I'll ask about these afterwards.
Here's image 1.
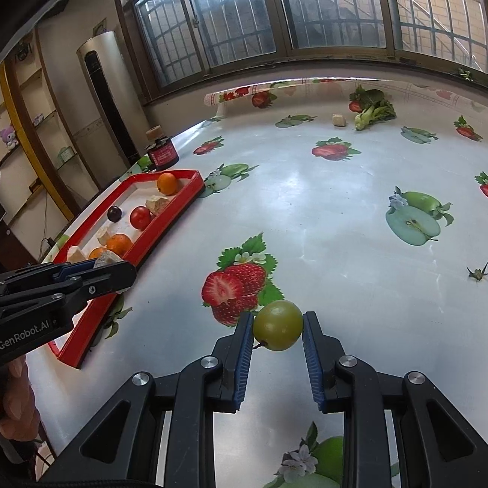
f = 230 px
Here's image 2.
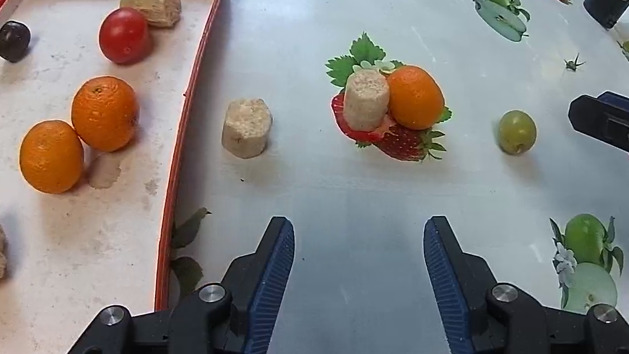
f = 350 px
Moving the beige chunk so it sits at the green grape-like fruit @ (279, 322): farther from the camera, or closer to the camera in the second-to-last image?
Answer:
closer
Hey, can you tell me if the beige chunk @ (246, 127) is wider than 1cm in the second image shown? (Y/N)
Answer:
Y
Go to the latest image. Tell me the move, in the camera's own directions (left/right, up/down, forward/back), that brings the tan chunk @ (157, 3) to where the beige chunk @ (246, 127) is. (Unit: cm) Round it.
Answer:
right 7, then down 7, then back 2
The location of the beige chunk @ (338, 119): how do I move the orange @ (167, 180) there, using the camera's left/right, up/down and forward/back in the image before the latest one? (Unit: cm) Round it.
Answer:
right 28, then up 15, then forward 7
